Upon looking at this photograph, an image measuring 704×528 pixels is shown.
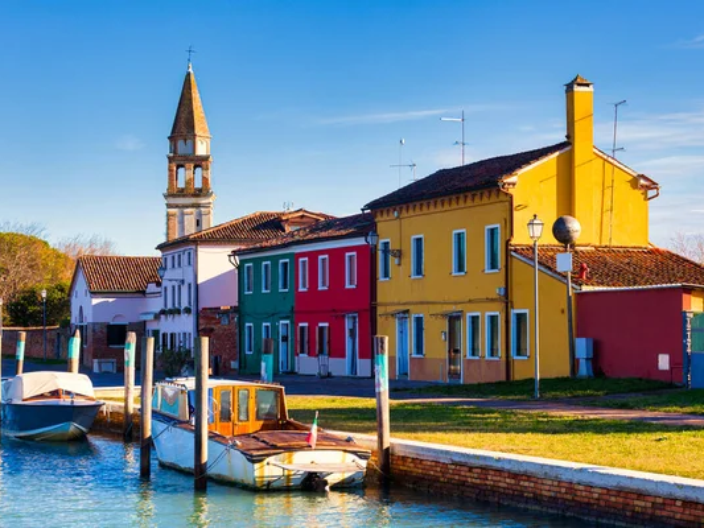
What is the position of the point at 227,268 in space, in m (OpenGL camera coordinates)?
(-6.09, -0.23, -59.28)

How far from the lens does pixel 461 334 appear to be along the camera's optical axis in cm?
3803

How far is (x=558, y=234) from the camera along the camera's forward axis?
34.3 metres

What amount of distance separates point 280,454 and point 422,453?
247cm

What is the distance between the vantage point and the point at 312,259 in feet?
156

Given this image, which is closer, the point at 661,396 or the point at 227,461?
the point at 227,461

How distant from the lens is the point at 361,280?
144 feet

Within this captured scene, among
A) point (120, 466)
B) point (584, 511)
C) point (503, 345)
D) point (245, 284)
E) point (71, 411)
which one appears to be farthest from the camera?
point (245, 284)

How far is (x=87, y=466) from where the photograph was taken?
984 inches

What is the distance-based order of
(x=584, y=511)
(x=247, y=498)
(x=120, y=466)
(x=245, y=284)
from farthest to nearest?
(x=245, y=284)
(x=120, y=466)
(x=247, y=498)
(x=584, y=511)

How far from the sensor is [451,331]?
38.7 m

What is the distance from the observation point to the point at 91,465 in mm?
25190

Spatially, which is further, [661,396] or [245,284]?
[245,284]

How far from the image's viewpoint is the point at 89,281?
225 feet

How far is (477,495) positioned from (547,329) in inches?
656

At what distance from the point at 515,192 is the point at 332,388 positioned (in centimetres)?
816

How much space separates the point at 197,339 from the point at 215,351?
114 ft

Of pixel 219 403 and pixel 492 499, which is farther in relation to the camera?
pixel 219 403

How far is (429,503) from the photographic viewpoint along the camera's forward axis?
18.3 metres

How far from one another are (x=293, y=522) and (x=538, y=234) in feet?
46.1

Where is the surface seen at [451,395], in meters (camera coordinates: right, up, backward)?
(2.54, -3.37, -31.03)

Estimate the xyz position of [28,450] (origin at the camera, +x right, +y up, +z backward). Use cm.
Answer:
(-766, -442, -2863)

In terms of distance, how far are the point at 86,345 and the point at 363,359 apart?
29802 mm
